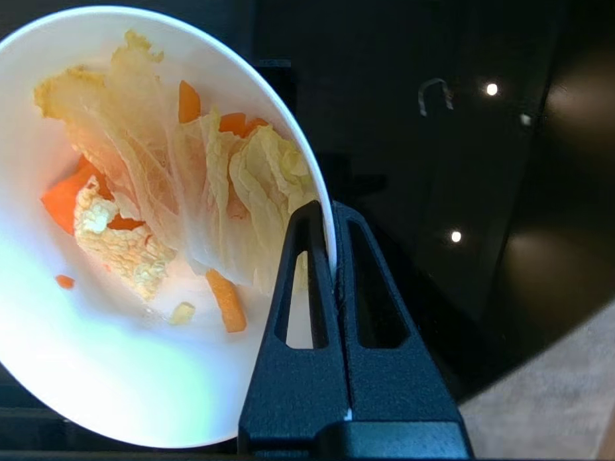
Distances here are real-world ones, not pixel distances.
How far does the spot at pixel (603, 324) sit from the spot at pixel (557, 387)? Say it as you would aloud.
fourteen centimetres
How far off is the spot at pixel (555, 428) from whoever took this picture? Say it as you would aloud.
eighty centimetres
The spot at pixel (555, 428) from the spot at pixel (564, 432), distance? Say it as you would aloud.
two centimetres
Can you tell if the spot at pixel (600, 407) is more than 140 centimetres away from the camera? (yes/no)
no
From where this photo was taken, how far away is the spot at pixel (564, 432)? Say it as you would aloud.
eighty centimetres
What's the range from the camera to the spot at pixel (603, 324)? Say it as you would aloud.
seventy-four centimetres
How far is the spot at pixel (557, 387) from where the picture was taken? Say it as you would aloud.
seventy-seven centimetres
